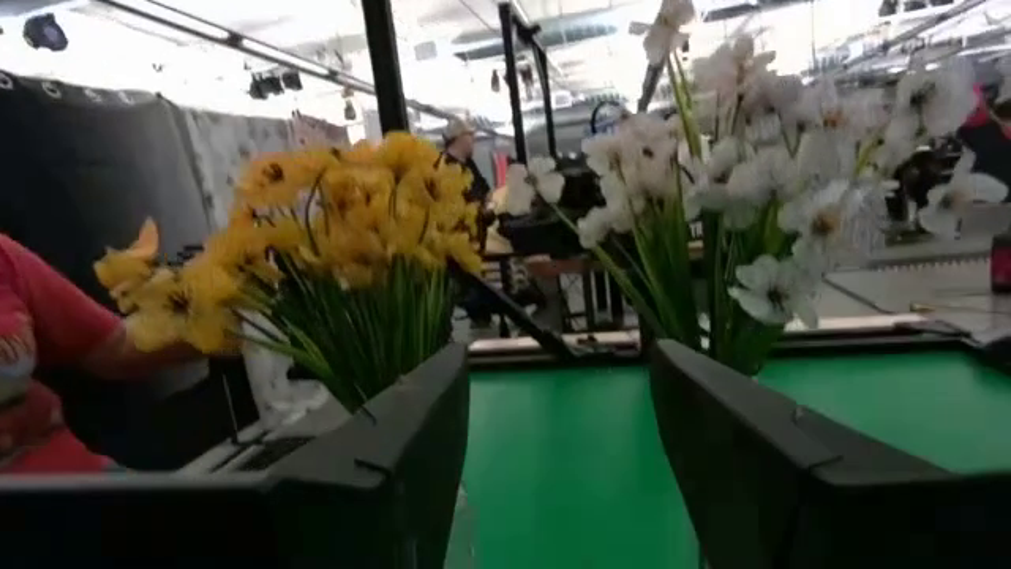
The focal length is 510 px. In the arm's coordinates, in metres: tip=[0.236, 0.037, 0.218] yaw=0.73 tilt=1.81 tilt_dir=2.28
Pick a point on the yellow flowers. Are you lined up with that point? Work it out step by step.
Yellow flowers: pixel (342, 206)
Going straight down, the gripper lands: below the image
Gap right in the image ≈ -0.095 m
Gap up in the image ≈ 0.177 m
Image right, in the arm's axes = (cos(yaw), sin(yaw)) = (cos(0.73), sin(0.73)) = (0.745, 0.667)
Image up, in the arm's axes = (-sin(yaw), cos(yaw)) = (-0.667, 0.745)
Move = gap right × image right + gap up × image up = -0.095 × (0.745, 0.667) + 0.177 × (-0.667, 0.745) = (-0.189, 0.068) m
Goal = tip + move = (0.236, 0.037) + (-0.189, 0.068) = (0.047, 0.105) m
Length of the move = √((-0.189)² + 0.068²) = 0.201 m
Lined up (within 0.02 m)? 0.201 ≥ 0.02, so no
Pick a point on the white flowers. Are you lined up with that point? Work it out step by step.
White flowers: pixel (759, 174)
Going straight down, the gripper lands: below the image
Gap right in the image ≈ 0.120 m
Gap up in the image ≈ 0.154 m
Image right, in the arm's axes = (cos(yaw), sin(yaw)) = (cos(0.73), sin(0.73)) = (0.745, 0.667)
Image up, in the arm's axes = (-sin(yaw), cos(yaw)) = (-0.667, 0.745)
Move = gap right × image right + gap up × image up = 0.120 × (0.745, 0.667) + 0.154 × (-0.667, 0.745) = (-0.013, 0.195) m
Goal = tip + move = (0.236, 0.037) + (-0.013, 0.195) = (0.223, 0.232) m
Length of the move = √((-0.013)² + 0.195²) = 0.195 m
Lined up (within 0.02 m)? 0.195 ≥ 0.02, so no
